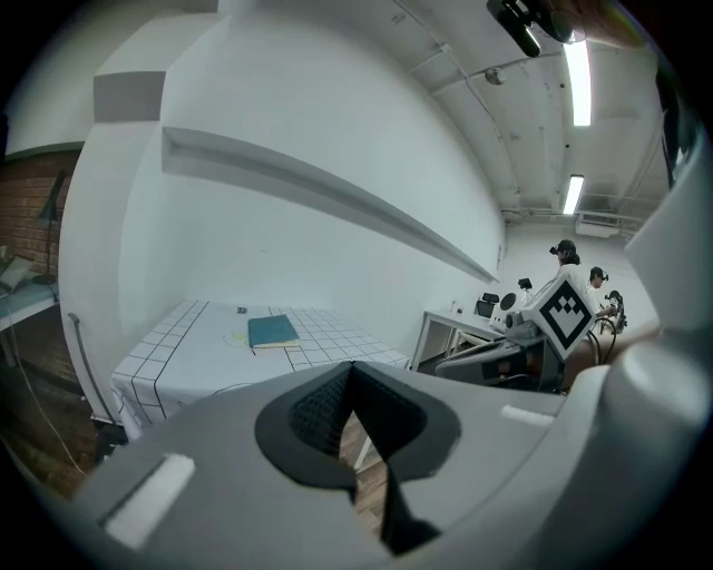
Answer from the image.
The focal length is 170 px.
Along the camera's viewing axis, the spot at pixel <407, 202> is 106.9 cm out.
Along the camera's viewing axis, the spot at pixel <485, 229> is 225.3 cm out.
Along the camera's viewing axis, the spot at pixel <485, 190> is 216.3 cm out.
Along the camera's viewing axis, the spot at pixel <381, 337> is 136.2 cm out.
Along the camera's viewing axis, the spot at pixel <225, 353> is 34.8 cm out.
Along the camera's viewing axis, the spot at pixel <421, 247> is 147.2 cm out.
